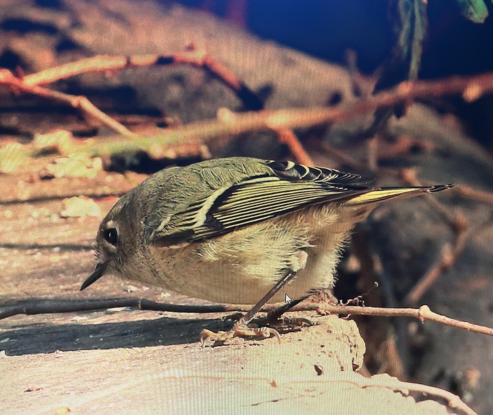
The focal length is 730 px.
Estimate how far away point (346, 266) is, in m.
0.192
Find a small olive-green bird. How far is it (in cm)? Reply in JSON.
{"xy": [237, 231], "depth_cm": 17.7}
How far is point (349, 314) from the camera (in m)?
0.189
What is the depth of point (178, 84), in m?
0.195
